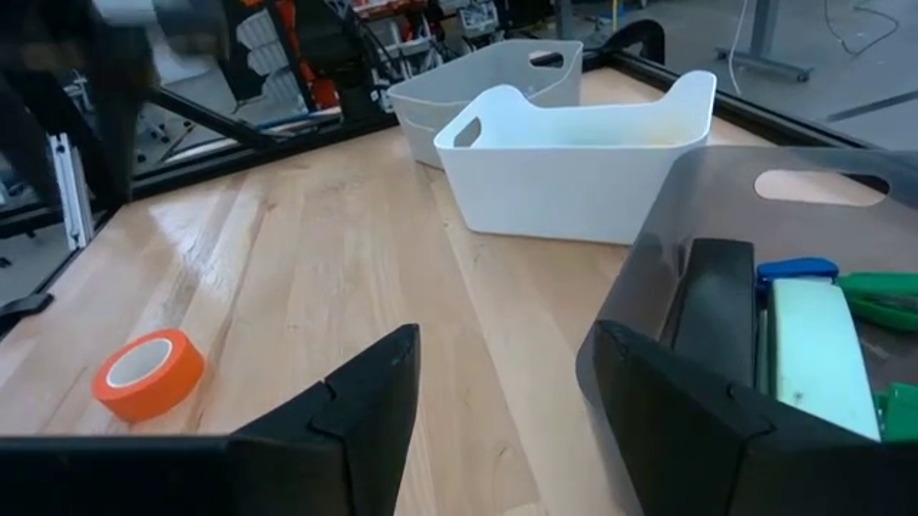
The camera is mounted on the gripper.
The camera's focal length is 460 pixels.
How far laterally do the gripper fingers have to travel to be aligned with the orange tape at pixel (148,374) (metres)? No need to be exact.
Left 0.22 m.
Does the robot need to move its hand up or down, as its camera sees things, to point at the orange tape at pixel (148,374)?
Down.
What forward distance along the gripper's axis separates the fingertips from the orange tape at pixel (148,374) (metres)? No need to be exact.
0.16 m.
